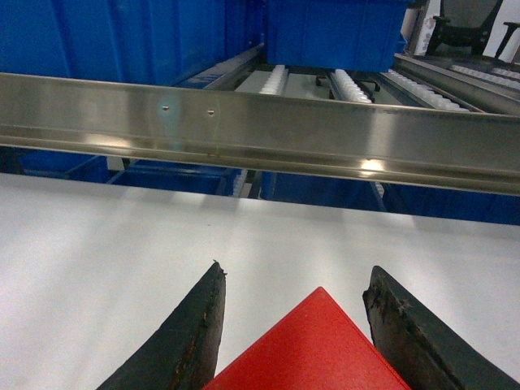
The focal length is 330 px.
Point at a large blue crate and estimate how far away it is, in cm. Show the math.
Position in the image: (311, 28)
Edges: (266, 35), (400, 35)
Size in pixels = 400 - 266 = 134 px
Actual size ≈ 33.0 cm
Depth = focal length × actual size / size in pixels = 330 × 33.0 / 134 = 81.3 cm
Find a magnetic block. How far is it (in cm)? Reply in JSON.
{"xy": [177, 357], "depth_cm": 6.4}
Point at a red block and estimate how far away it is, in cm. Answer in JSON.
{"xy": [314, 349], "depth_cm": 6.7}
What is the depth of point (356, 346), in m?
0.067
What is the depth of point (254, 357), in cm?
6.8
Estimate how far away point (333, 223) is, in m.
0.478
